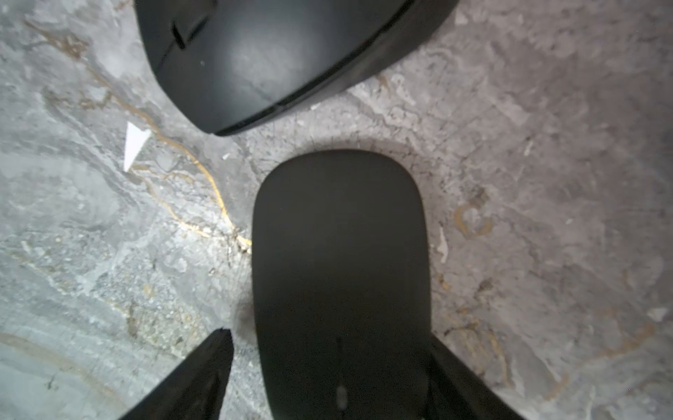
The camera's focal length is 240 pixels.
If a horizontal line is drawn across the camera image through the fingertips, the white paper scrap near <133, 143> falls above it.
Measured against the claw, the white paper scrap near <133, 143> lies left.
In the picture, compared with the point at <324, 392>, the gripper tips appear higher.
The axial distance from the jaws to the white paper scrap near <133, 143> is 3.0 cm.
